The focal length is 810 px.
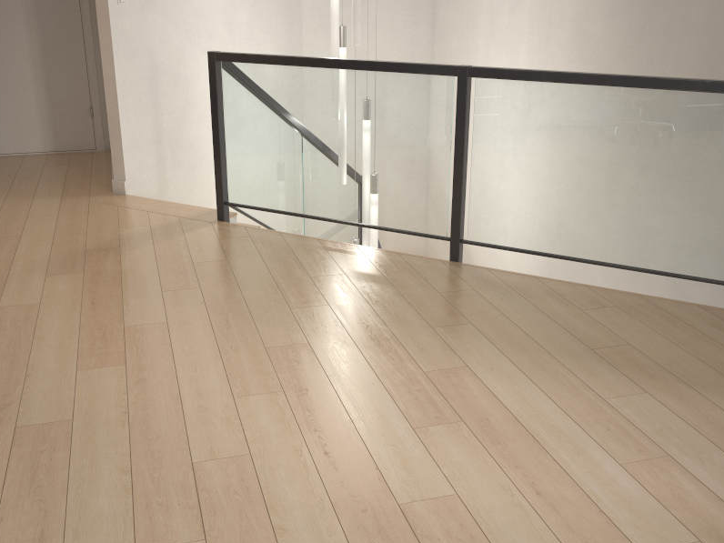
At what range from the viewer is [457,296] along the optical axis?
3.79m

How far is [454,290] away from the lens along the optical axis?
12.6ft

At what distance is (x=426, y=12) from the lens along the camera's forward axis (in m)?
7.32

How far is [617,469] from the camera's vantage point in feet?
8.03

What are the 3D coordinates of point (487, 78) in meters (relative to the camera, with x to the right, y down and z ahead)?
(0.60, -0.93, 3.90)

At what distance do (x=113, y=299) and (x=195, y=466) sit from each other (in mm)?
1494

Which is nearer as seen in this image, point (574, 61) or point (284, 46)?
point (574, 61)

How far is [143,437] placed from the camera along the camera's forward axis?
261 cm

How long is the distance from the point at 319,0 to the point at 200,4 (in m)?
1.47

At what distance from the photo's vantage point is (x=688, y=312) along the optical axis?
361 cm

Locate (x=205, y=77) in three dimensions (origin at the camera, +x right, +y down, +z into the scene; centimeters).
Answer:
(-117, -145, 603)

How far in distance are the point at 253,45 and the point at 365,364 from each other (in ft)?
13.5

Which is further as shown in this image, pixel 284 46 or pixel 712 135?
pixel 284 46

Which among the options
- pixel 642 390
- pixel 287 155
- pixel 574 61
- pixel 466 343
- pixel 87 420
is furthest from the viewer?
pixel 574 61

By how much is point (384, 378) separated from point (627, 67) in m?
2.69

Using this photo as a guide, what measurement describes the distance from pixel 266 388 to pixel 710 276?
2.11 meters

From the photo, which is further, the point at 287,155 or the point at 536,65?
the point at 536,65

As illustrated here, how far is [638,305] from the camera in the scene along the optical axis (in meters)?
3.69

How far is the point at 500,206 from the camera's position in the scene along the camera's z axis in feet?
13.3

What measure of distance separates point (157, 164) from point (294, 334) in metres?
2.83

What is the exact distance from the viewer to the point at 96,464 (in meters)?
2.46

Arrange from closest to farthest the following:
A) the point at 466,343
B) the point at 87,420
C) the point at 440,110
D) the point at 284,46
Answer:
the point at 87,420
the point at 466,343
the point at 440,110
the point at 284,46

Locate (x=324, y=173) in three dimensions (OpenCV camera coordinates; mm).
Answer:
(-210, -547, 4501)
